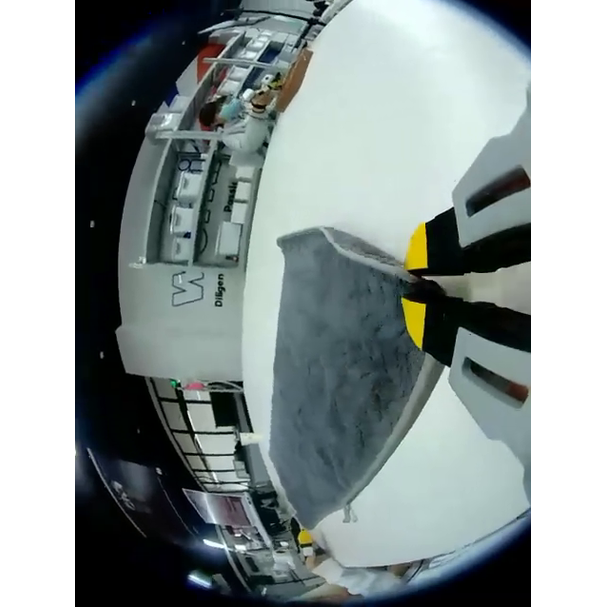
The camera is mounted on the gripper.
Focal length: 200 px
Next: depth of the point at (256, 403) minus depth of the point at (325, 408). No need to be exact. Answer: ~0.6m
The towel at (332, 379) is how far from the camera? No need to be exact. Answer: ~0.2m
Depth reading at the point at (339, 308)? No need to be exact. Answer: ~0.2m
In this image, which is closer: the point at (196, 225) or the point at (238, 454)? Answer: the point at (196, 225)
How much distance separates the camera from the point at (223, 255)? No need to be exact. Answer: ~2.2m
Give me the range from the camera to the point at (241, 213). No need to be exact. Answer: ~2.0m
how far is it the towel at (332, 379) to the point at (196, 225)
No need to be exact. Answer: ~2.1m
